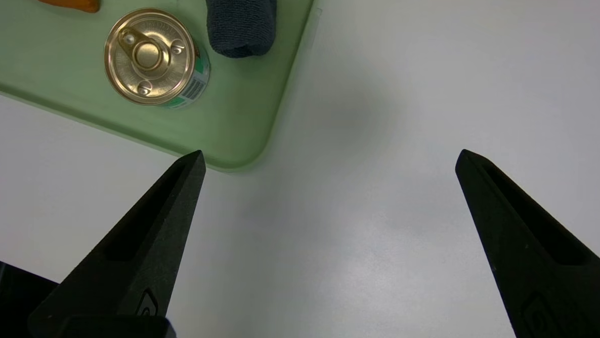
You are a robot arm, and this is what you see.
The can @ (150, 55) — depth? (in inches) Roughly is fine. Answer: I'd estimate 9 inches.
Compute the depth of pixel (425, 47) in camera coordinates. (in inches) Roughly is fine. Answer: Depth: 10 inches.
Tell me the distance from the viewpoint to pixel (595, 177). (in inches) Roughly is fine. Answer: About 9 inches from the camera.
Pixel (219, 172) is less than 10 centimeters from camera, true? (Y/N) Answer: N
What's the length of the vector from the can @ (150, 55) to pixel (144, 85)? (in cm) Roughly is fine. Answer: Around 2 centimeters, point to point.
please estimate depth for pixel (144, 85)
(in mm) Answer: Close to 228 millimeters.
